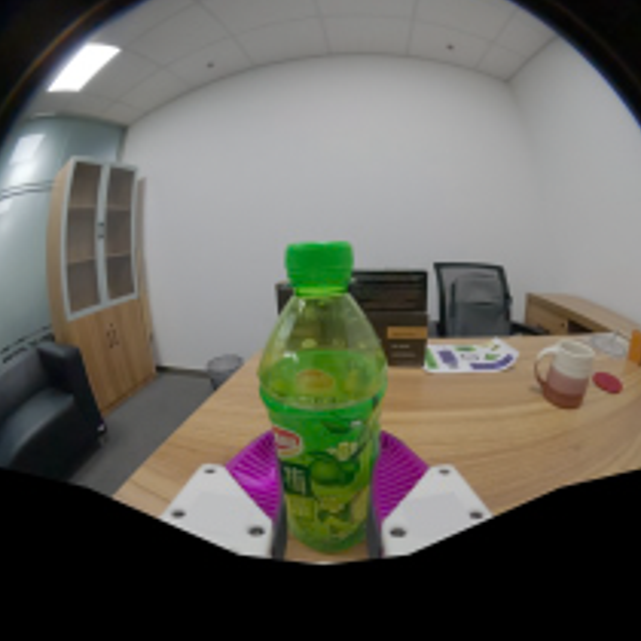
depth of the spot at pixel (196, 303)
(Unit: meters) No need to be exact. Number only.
1.93
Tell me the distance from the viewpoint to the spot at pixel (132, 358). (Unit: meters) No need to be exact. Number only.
1.81
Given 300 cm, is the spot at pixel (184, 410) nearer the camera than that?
yes
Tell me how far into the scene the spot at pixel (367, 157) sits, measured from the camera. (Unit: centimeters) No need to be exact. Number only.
146
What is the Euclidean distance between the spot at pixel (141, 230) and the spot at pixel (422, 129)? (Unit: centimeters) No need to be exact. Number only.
232
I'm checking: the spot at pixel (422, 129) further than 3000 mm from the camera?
no
